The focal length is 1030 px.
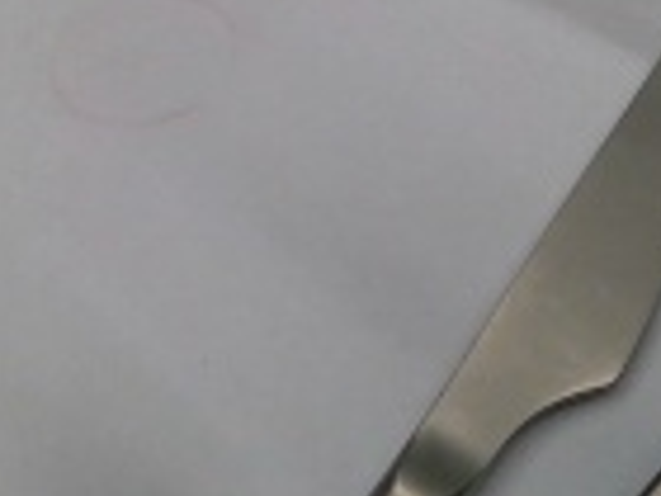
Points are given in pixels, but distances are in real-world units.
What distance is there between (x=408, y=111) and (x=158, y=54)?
0.052 metres

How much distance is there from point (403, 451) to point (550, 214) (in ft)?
0.165

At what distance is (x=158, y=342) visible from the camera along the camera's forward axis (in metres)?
0.166

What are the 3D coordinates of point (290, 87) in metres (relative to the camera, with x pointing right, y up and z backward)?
(-0.008, 0.031, -0.197)

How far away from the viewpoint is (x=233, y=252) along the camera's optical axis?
0.175 m

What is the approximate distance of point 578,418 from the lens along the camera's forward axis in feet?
0.515

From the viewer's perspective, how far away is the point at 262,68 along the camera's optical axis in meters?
0.200

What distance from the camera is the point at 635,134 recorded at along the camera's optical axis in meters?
0.185

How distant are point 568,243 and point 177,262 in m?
0.065

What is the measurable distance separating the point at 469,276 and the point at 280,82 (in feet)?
0.180

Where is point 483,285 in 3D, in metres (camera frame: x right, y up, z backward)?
(0.024, -0.006, -0.170)

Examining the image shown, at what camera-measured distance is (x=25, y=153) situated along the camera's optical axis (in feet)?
0.622

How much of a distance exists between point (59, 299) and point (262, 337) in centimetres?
3.5

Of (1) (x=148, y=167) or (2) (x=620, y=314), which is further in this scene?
(1) (x=148, y=167)

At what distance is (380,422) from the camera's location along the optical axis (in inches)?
6.19

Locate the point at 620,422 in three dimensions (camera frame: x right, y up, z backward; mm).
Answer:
(41, -25, -156)

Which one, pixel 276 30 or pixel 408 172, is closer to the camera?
pixel 408 172

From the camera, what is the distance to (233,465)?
15.4 centimetres

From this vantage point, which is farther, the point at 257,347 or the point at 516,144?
the point at 516,144

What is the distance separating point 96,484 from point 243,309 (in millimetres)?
36

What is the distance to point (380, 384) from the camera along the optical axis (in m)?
0.160
